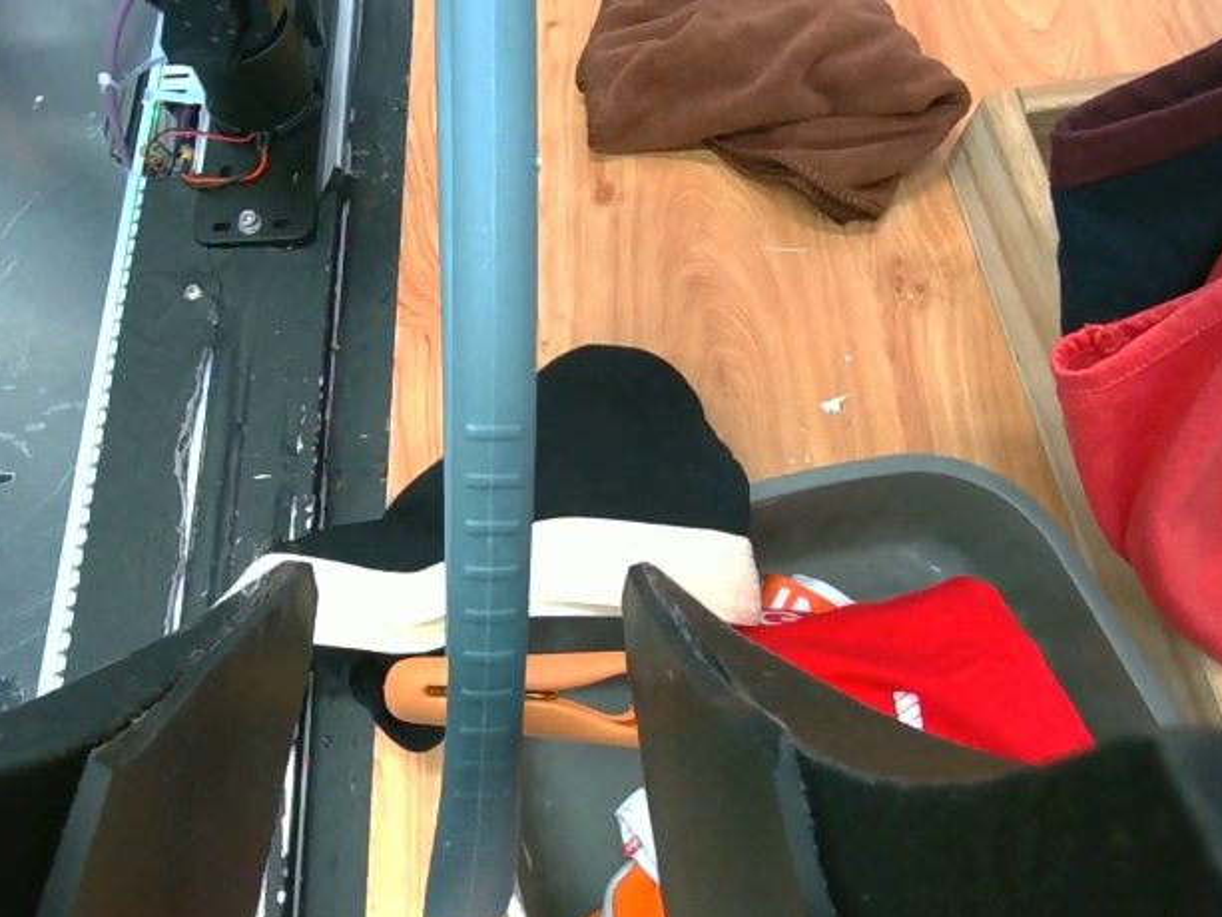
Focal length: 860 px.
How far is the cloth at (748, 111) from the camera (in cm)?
44.6
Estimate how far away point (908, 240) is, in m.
0.462
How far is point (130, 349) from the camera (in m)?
0.470
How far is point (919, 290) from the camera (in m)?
0.451
